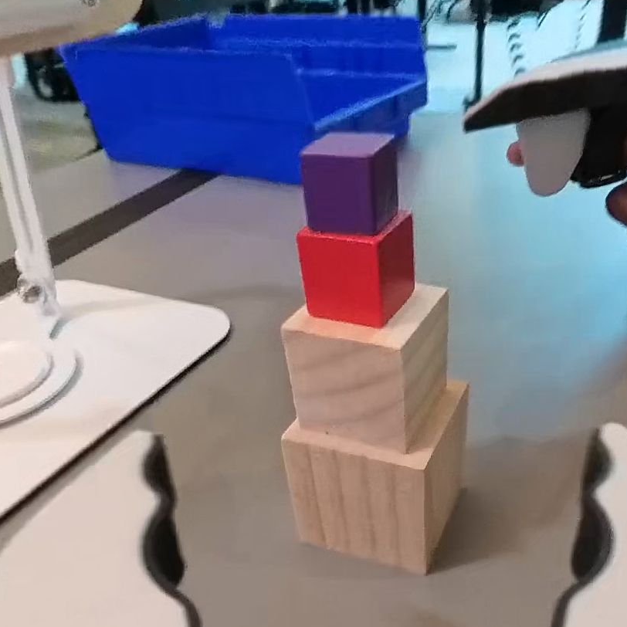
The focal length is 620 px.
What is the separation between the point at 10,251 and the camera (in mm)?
533

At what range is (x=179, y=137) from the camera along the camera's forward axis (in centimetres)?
66.3

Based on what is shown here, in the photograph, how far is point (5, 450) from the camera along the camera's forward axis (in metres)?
0.29

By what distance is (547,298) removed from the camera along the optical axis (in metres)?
0.37

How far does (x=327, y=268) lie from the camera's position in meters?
0.18

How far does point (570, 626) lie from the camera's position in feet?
0.22

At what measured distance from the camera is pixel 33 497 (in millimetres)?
269

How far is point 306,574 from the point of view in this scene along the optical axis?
0.21 metres
